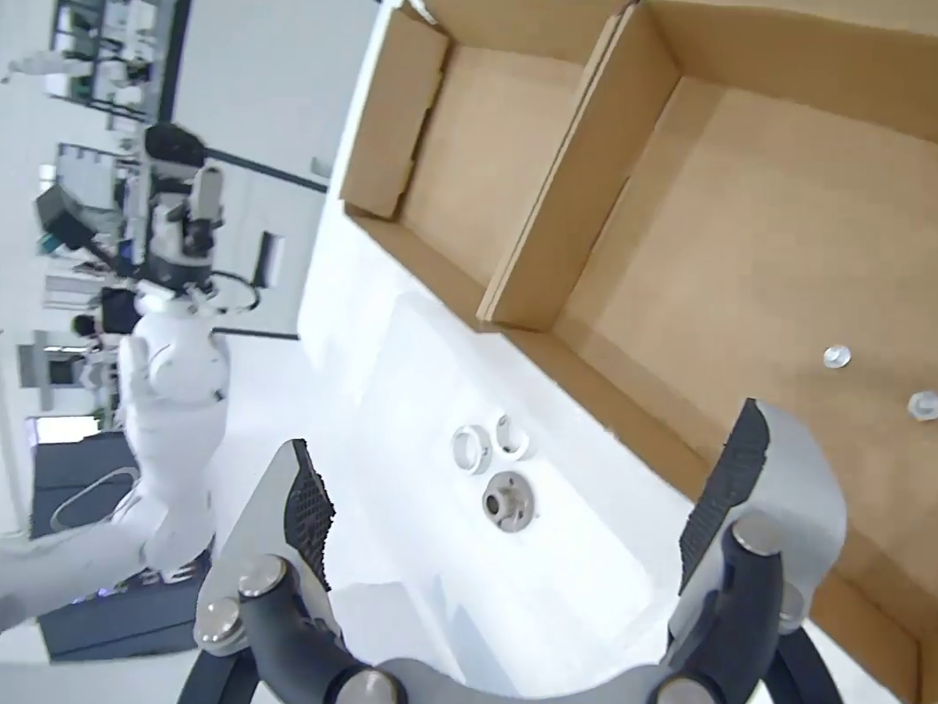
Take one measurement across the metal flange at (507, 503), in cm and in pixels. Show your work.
True span ≈ 4.6 cm
Edges: (491, 520), (528, 482)
Apparent span = √((528 − 491)² + (520 − 482)²) = 53 px
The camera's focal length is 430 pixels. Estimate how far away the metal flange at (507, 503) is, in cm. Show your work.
Distance from the camera = focal length × true span ÷ apparent span = 430 × 4.6 ÷ 53 = 37.3 cm
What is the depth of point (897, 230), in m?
0.199
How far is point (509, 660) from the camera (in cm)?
40.7
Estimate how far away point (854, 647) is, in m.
0.173
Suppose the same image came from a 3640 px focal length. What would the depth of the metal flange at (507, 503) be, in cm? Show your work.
Distance from the camera = focal length × true span ÷ apparent span = 3640 × 4.6 ÷ 53 = 315.9 cm
